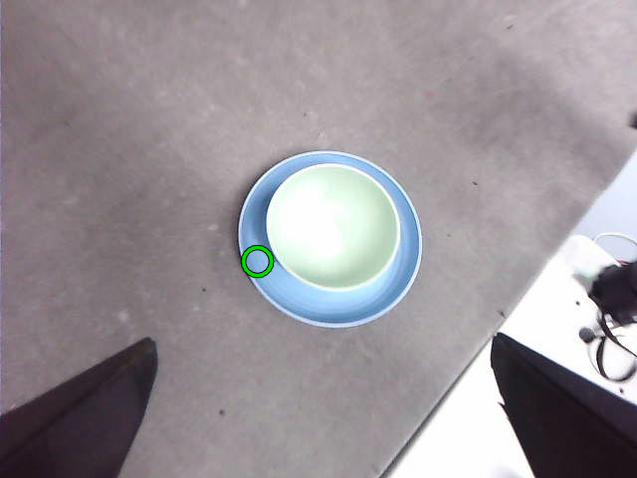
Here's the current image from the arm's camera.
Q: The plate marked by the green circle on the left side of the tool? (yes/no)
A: Yes
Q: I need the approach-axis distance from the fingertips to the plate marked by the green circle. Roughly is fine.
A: ~336 mm
